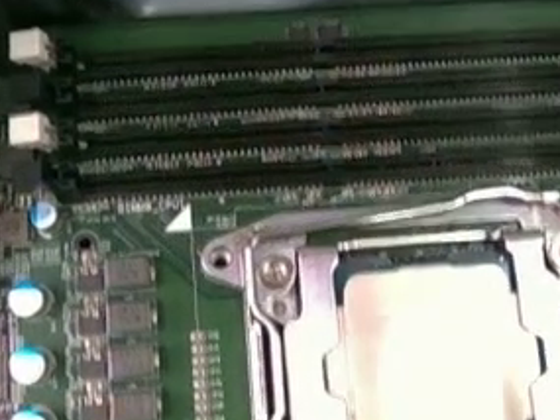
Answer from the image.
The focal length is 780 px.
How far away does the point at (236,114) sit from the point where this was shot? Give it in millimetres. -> Depth: 194 mm.
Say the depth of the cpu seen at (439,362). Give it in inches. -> 6.9 in or so.
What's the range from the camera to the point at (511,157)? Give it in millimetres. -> Roughly 194 mm from the viewpoint.
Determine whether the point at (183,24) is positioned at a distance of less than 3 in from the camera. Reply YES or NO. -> NO.
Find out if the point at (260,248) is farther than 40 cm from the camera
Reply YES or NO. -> NO.
